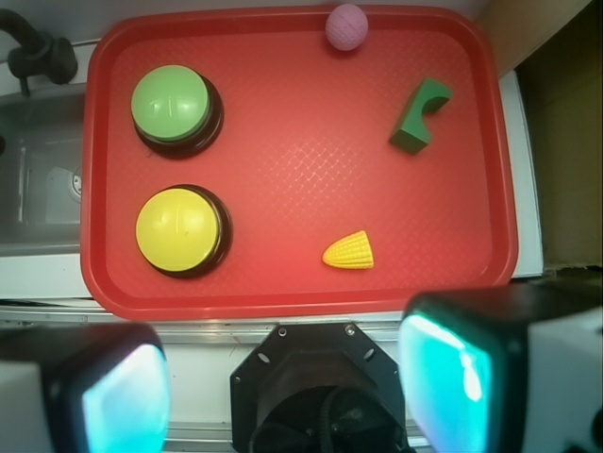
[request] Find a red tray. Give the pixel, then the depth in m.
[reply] (283, 297), 0.29 m
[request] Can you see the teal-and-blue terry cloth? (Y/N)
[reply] N
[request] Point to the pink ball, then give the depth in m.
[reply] (346, 26), 0.29 m
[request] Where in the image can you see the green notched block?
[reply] (417, 116)
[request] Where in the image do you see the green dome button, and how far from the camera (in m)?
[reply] (173, 106), 0.27 m
